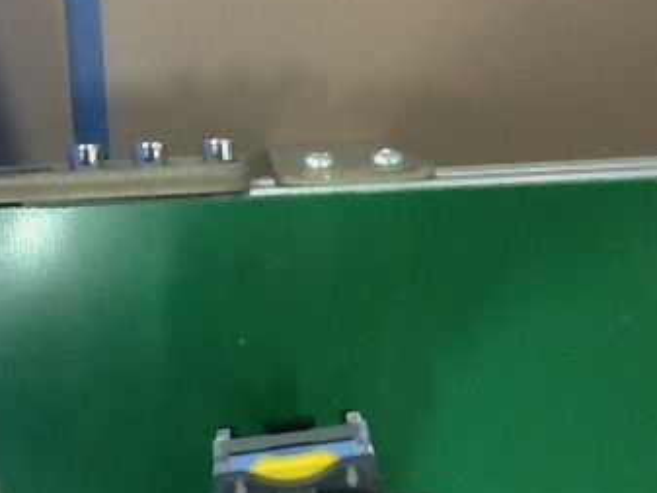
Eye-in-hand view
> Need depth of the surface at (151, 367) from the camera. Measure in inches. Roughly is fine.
8 inches.
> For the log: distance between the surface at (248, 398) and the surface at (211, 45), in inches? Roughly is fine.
4 inches.
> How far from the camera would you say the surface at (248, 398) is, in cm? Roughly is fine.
20 centimeters.
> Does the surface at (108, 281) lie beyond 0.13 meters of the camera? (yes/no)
Yes.
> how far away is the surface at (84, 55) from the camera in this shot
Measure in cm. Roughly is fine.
24 centimeters.
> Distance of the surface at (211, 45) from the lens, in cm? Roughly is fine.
25 centimeters.
